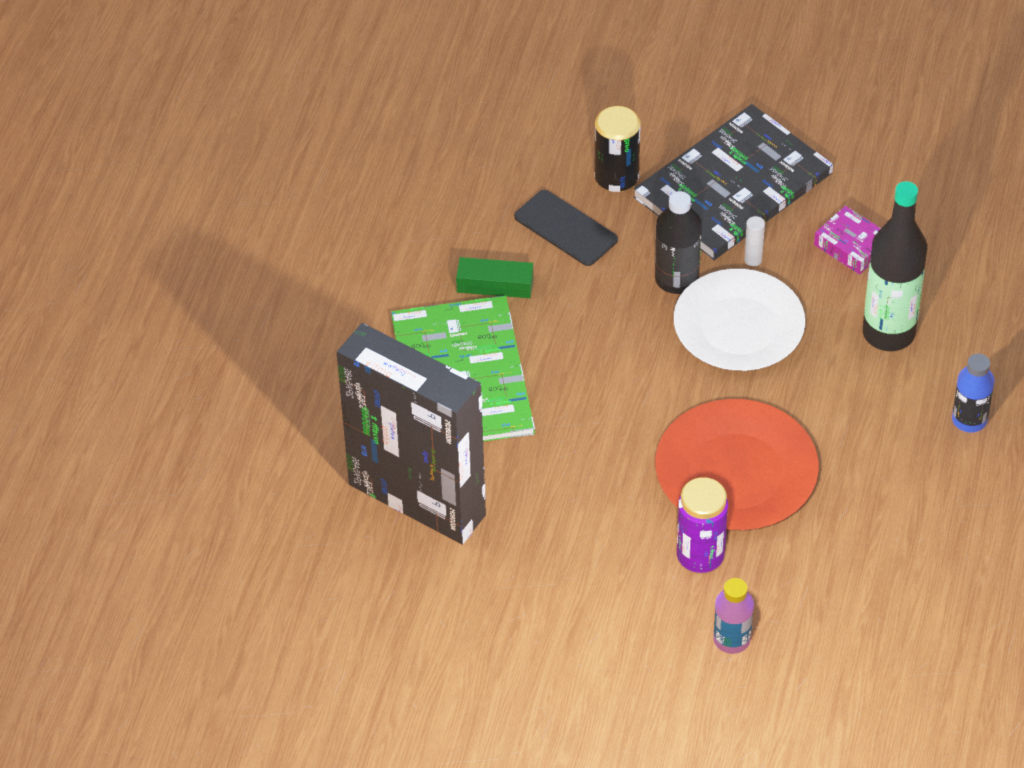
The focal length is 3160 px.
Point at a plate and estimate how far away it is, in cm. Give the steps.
Pixel: (740, 459)
Opposite edges: (664, 432), (810, 492)
Size in pixels = √((810 − 664)² + (492 − 432)²) = 158 px
True size ≈ 22.0 cm
Depth = focal length × true size ÷ size in pixels = 3160 × 22.0 ÷ 158 = 440.0 cm
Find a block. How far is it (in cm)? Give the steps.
Pixel: (495, 277)
Opposite edges: (457, 274), (532, 280)
Size in pixels = √((532 − 457)² + (280 − 274)²) = 75 px
True size ≈ 10.7 cm
Depth = focal length × true size ÷ size in pixels = 3160 × 10.7 ÷ 75 = 450.8 cm
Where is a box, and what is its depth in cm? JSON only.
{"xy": [412, 432], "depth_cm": 413.5}
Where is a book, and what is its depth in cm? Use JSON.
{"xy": [737, 177], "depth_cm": 464.4}
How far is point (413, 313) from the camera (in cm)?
450.3
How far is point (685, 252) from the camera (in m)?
4.46
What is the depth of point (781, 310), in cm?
450.1
